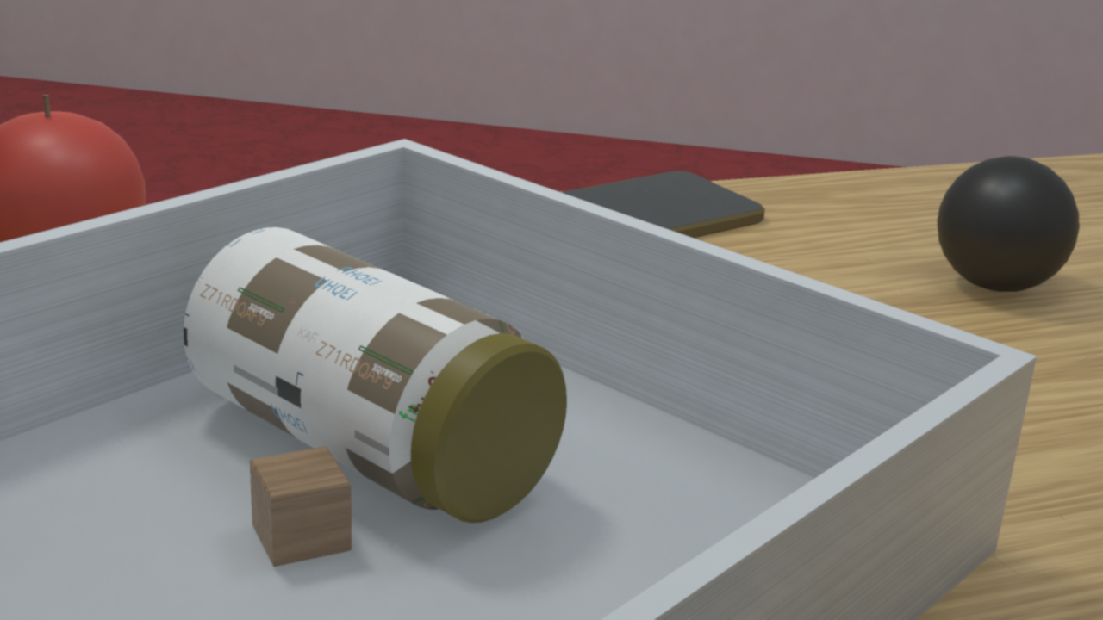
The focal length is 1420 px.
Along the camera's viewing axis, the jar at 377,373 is 463 mm out.
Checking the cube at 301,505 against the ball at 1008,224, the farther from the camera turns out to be the ball.
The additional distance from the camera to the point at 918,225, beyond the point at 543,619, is 352 mm.
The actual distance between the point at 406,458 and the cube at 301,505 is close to 37 mm.
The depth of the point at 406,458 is 461 mm.
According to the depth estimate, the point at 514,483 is 483 mm from the camera.
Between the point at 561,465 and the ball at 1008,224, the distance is 273 mm.
